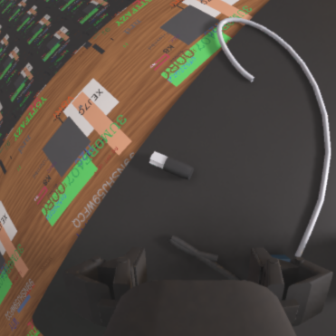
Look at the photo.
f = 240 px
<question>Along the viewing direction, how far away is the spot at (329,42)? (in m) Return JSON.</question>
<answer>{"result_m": 0.215}</answer>
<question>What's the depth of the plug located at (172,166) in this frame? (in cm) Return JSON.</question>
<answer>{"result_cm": 21.6}</answer>
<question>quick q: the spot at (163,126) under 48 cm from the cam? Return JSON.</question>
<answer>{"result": true}</answer>
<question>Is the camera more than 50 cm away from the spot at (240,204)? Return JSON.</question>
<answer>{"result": false}</answer>
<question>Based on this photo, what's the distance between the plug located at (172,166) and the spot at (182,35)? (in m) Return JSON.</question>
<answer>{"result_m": 0.165}</answer>
